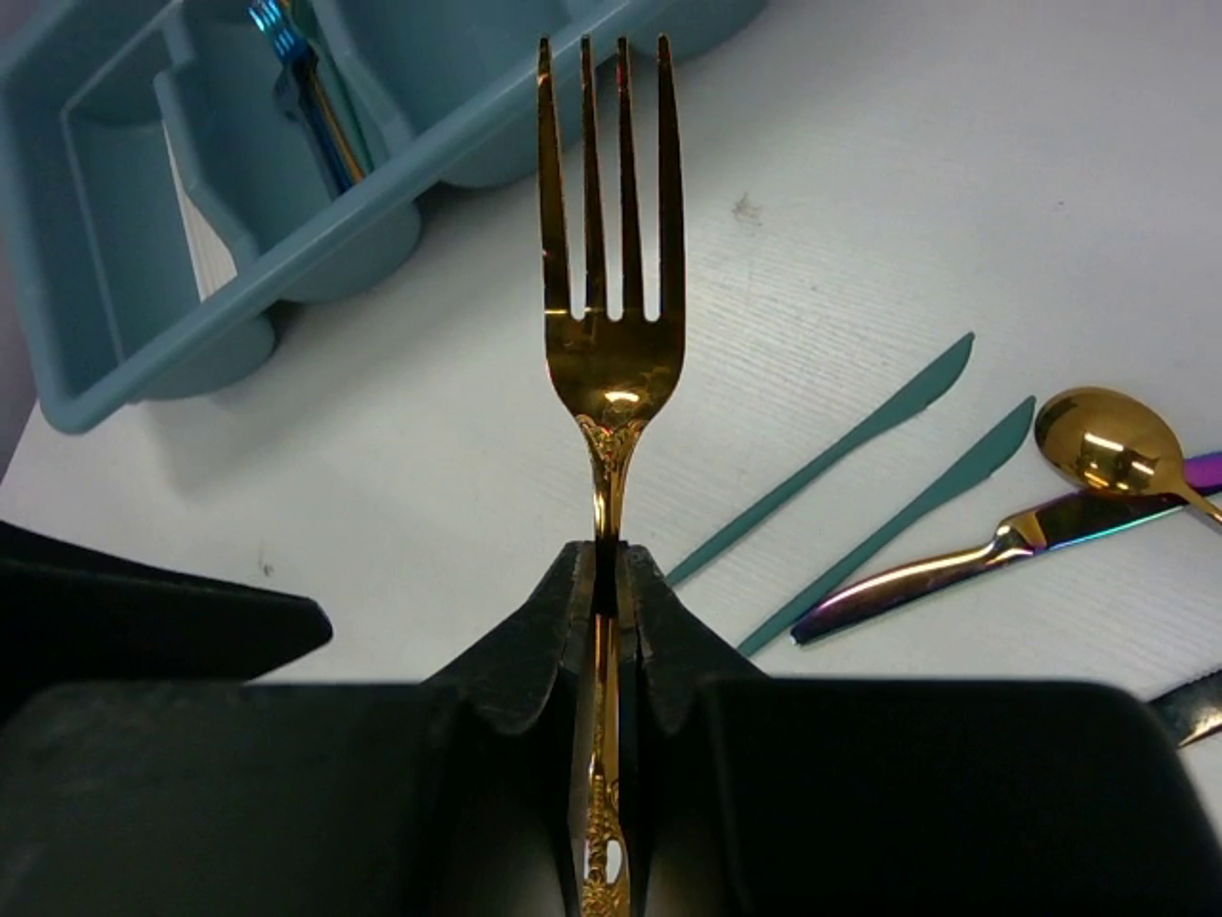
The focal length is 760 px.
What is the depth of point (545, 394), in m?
0.411
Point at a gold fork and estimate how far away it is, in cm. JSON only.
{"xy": [613, 367], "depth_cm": 14.1}
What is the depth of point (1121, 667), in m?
0.295
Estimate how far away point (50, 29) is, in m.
0.489
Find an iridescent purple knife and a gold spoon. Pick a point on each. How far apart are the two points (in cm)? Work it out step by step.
Iridescent purple knife: pixel (1083, 514), depth ≈ 30.6 cm
Gold spoon: pixel (1104, 440), depth ≈ 30.6 cm
Difference in the image plane ≈ 3.2 cm
Depth difference = 30.6 − 30.6 = 0.0 cm
Straight-line distance = √(difference in the image plane² + depth difference²) = √(3.2² + 0.0²) = 3.2 cm
